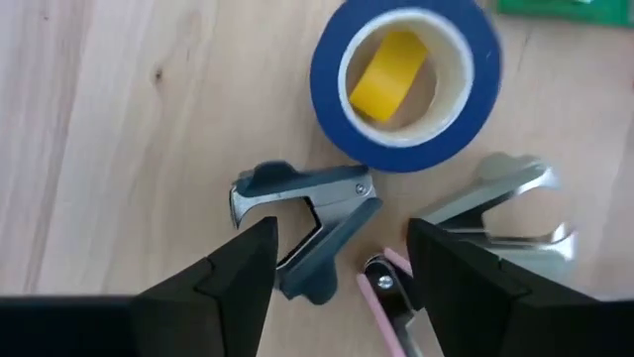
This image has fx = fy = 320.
**Find the displacement vector from the gripper fingertips to the blue roll, in centimetres, with components along the camera axes, x right, y down, z forward.**
(2.2, -5.2, 0.5)

**vector from the fingertips to the grey staple remover, camera axes (x right, y down, z forward), in centimetres?**
(-0.2, -1.1, 0.8)

